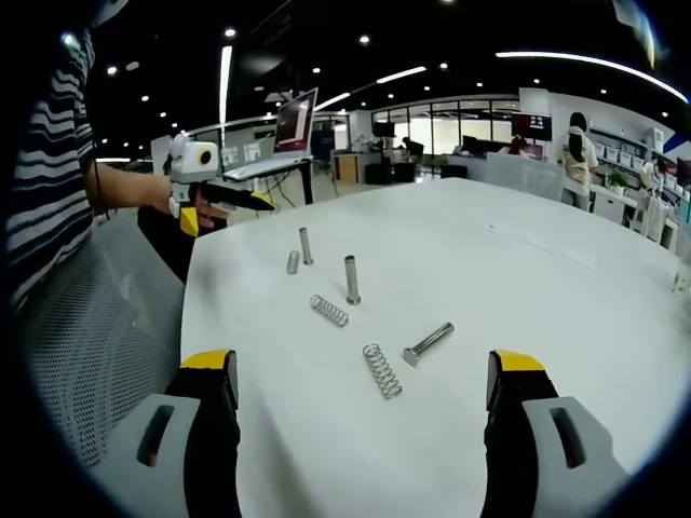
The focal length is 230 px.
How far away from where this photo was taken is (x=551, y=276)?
25.6 cm

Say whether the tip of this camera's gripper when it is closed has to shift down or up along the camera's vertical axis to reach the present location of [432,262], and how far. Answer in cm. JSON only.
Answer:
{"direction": "up", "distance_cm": 5.0}

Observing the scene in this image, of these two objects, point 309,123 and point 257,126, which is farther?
point 257,126

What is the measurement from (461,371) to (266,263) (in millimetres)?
332

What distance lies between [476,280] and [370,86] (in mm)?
5571

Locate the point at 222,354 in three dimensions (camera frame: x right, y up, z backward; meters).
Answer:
(-0.053, -0.040, -0.074)

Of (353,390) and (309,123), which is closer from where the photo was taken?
(353,390)

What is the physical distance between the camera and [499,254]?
0.336m

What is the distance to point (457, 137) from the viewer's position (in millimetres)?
4465

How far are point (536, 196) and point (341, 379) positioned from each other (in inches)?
42.04

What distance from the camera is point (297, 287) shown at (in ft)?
0.985

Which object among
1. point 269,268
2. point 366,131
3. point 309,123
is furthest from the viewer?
point 366,131

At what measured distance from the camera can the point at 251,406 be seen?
14.2 cm

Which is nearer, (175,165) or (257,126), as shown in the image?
(175,165)

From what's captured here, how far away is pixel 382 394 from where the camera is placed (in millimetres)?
153

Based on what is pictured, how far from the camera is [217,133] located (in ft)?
13.785

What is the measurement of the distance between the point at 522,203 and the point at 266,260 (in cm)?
82.6

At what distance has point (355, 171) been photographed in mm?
4801

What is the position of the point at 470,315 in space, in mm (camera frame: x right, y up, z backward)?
(125, -66, -220)

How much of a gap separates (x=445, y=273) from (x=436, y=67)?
4803mm

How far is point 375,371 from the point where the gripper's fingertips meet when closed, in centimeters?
6.2

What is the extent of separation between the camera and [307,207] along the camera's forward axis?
70.6cm

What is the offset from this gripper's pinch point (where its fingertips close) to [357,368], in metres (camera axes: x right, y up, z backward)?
(-0.002, -0.035, -0.053)

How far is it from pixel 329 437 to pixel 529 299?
0.269 meters

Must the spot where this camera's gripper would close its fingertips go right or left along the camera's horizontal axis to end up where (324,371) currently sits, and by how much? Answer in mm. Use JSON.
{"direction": "left", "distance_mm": 30}

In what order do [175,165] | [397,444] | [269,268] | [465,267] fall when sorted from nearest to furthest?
1. [397,444]
2. [175,165]
3. [465,267]
4. [269,268]

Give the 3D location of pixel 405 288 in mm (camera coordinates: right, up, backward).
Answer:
(63, -42, -280)
